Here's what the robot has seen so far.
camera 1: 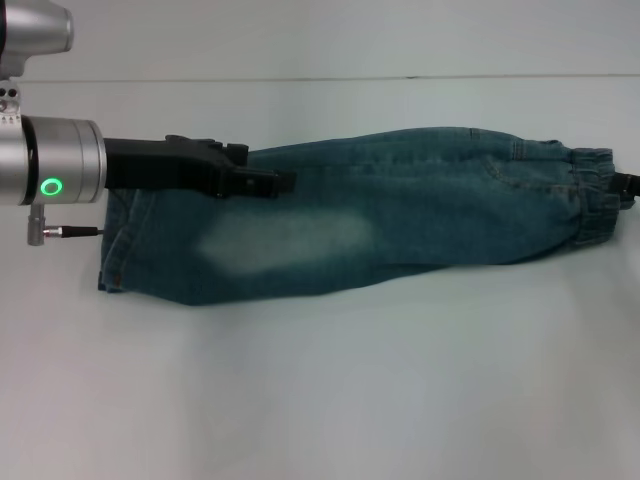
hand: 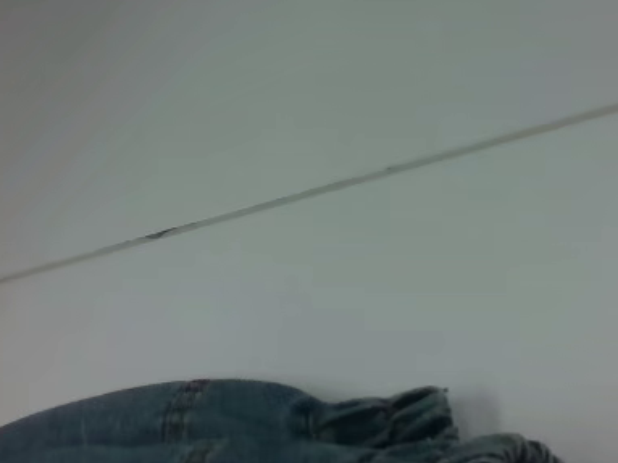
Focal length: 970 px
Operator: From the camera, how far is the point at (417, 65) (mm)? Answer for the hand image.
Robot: around 449 millimeters
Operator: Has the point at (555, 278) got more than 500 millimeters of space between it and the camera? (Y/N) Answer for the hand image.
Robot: N
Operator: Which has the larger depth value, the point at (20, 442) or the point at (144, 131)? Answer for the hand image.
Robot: the point at (144, 131)
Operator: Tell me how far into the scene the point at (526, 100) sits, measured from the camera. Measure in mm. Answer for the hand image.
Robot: around 394 millimeters
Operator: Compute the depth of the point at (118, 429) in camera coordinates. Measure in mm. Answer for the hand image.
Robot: around 343 millimeters
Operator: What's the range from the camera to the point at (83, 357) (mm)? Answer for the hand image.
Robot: around 412 millimeters
